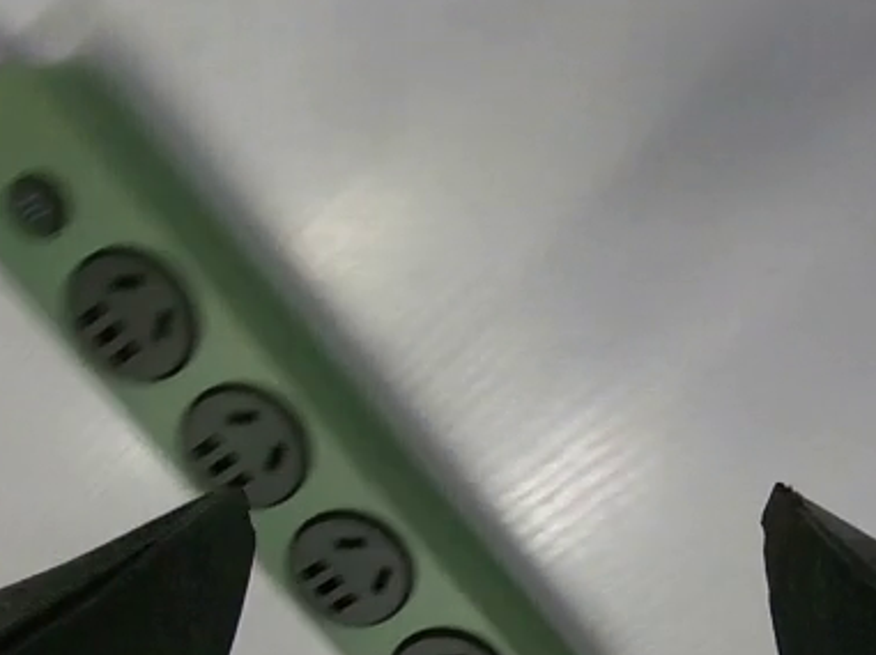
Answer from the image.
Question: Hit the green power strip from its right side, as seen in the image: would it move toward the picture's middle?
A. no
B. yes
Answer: A.

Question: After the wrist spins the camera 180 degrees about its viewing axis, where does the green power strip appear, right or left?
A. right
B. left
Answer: A.

